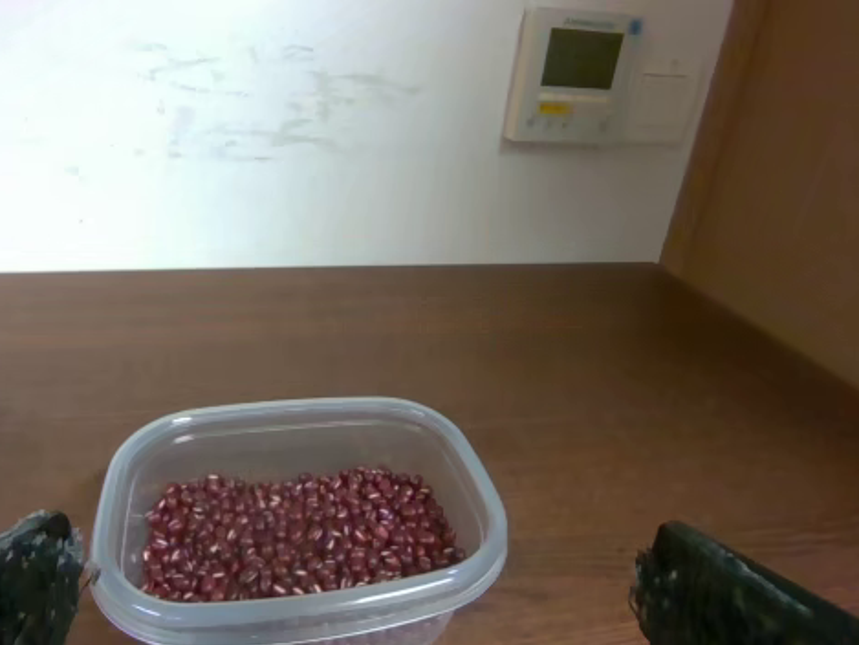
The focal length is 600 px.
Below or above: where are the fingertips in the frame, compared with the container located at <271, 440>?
The fingertips appear below the container located at <271, 440> in the frame.
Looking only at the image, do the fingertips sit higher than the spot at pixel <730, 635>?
Yes.
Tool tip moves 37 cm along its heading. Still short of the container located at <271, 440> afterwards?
No
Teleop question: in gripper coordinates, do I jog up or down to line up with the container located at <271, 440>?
Go down.
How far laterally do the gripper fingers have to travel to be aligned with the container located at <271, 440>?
0.048 m left, more or less.
